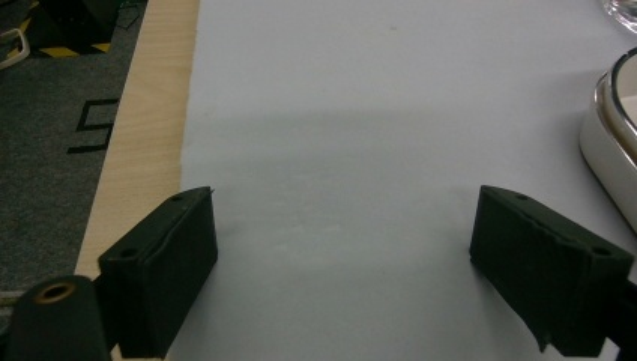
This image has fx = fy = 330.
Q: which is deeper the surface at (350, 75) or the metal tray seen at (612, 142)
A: The surface at (350, 75).
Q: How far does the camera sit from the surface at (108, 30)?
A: 1145 millimeters.
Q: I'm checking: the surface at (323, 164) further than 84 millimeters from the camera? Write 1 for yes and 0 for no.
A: 1
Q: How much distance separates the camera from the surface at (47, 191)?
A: 849 millimeters.
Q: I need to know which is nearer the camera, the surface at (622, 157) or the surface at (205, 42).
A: The surface at (622, 157).
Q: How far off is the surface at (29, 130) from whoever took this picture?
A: 949 millimeters.
